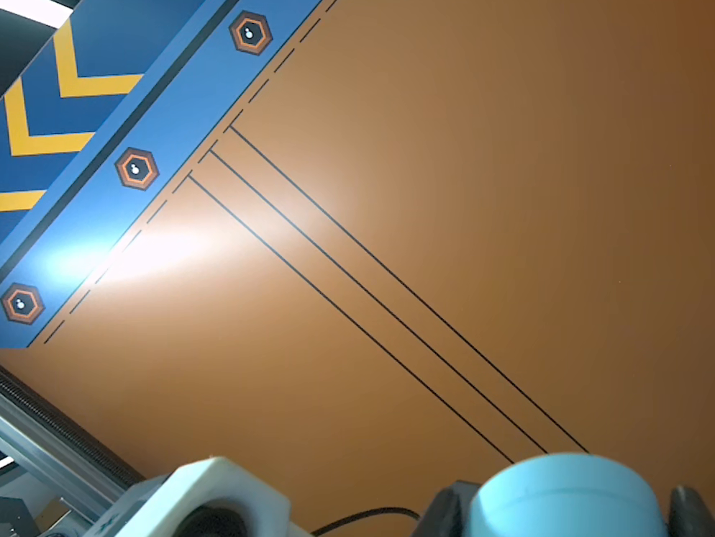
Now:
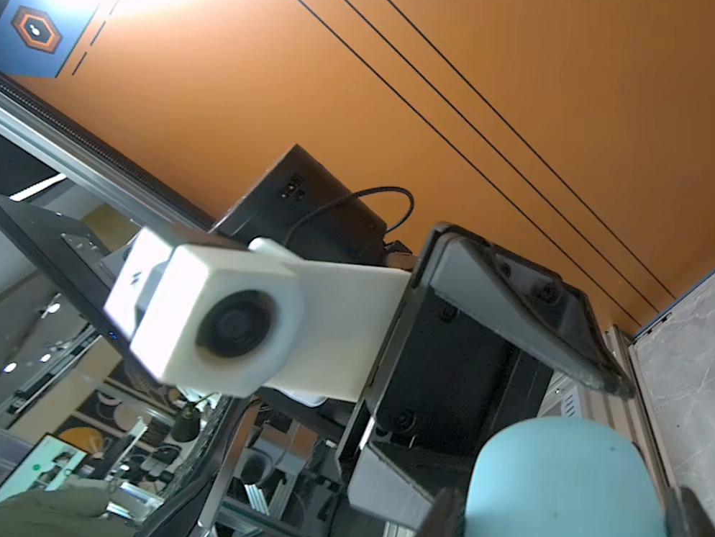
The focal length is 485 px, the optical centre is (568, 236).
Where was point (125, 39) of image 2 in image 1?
[104, 304]
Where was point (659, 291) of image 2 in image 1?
out of view
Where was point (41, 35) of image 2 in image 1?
[25, 308]
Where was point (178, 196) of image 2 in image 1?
[123, 464]
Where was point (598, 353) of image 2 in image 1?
moved
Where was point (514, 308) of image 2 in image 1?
moved
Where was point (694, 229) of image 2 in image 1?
[700, 459]
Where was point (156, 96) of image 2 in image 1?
[122, 358]
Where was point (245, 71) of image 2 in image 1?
[216, 326]
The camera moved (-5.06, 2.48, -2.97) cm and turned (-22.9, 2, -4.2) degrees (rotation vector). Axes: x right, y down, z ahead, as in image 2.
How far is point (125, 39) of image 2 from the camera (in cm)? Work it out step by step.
Same point in image 1: (104, 304)
Lens distortion: small, but non-square pixels can throw off triangulation
Depth ≈ 55.4 cm
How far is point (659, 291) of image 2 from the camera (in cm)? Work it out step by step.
Same point in image 1: out of view, so can't triangulate
Depth ≈ 78.0 cm
